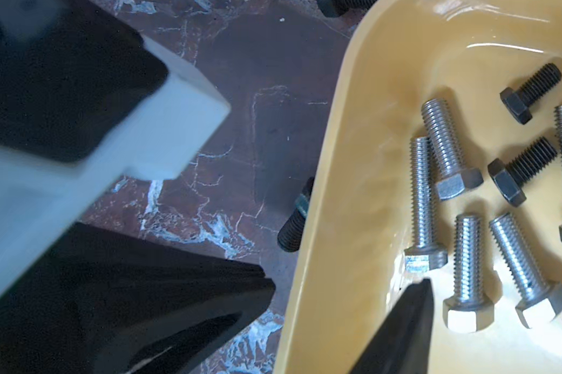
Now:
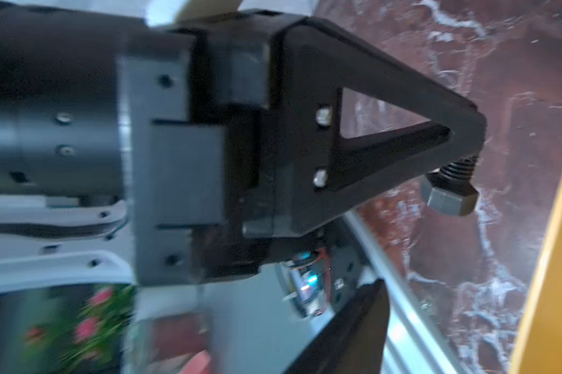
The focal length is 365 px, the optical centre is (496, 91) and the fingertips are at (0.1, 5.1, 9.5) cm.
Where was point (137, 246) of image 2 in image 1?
out of view
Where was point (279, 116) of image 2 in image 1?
out of view
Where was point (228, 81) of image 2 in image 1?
out of view
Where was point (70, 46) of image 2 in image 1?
out of view
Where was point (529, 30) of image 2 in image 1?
[273, 5]
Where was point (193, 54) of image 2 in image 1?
out of view
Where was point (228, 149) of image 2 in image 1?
out of view
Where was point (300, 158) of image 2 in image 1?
out of view
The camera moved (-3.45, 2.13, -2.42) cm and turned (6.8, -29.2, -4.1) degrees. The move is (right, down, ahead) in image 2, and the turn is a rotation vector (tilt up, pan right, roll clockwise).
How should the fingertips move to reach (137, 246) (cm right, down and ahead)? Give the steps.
In image 1: out of view, so can't triangulate
Depth by eye ≈ 9.3 cm
Right of the camera ≈ -9.2 cm
Down from the camera ≈ 3.7 cm
From the fingertips = (right, down, depth) − fingertips = (-9.2, 3.7, 9.3) − (0.1, 5.1, 9.5) = (-9.3, -1.4, -0.2) cm
Would closing now pinch that exact spot? no
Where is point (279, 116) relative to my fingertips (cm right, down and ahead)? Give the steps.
In image 1: out of view, so can't triangulate
Depth by eye ≈ 11.3 cm
Right of the camera = (x − centre x) × depth ÷ focal length = (279 − 496) × 11.3 ÷ 365 = -6.7 cm
Down from the camera = (y − centre y) × depth ÷ focal length = (116 − 91) × 11.3 ÷ 365 = 0.8 cm
From the fingertips = (right, down, depth) − fingertips = (-6.7, 0.8, 11.3) − (0.1, 5.1, 9.5) = (-6.8, -4.3, 1.8) cm
Would closing now pinch that exact spot? no
